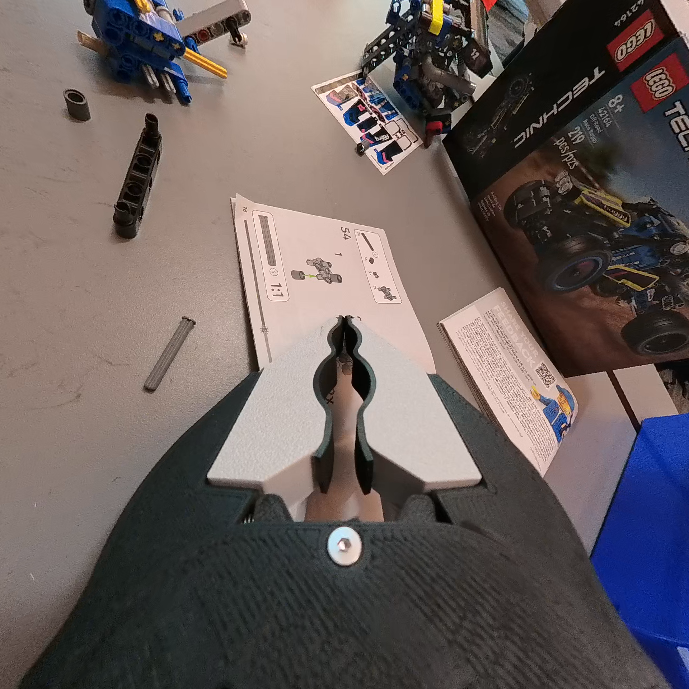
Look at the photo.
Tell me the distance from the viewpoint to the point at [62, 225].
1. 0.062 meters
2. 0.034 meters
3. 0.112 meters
3
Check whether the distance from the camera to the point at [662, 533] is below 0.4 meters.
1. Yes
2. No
1
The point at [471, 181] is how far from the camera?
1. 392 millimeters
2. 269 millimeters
2
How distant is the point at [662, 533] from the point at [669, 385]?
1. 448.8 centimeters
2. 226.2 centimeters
2
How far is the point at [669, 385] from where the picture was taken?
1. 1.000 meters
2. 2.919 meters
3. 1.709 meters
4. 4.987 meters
3
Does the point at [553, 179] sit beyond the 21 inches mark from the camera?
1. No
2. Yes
1
